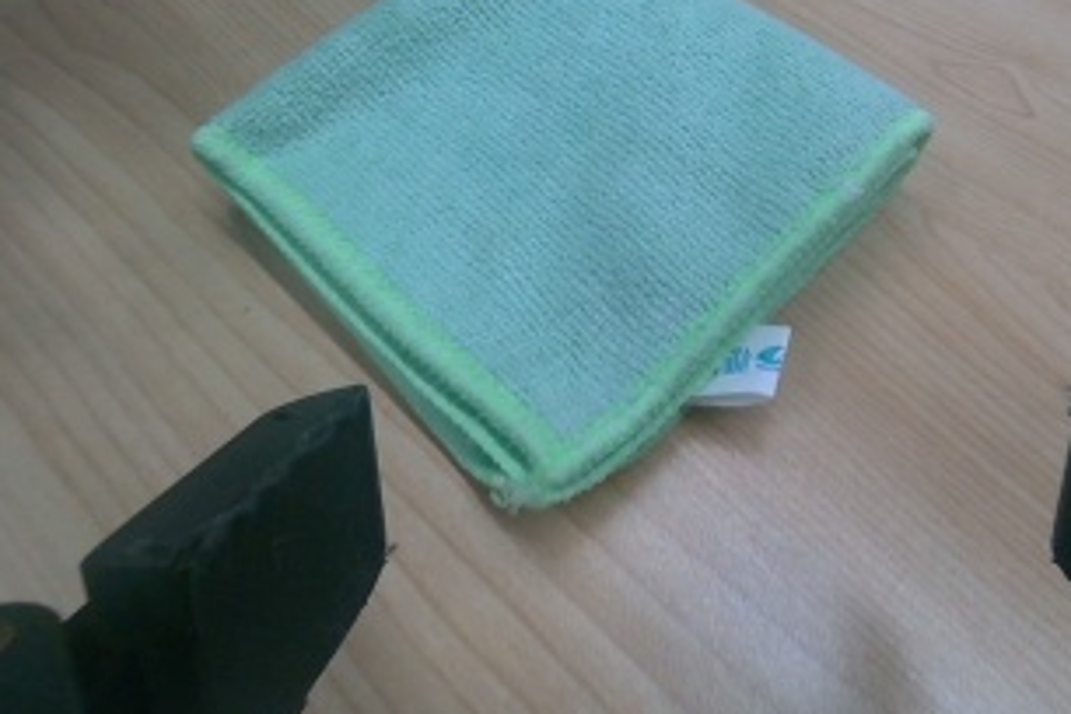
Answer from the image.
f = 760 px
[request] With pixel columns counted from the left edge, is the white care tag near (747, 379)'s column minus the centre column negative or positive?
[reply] positive
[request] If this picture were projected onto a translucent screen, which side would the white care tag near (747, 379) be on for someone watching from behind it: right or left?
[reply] left
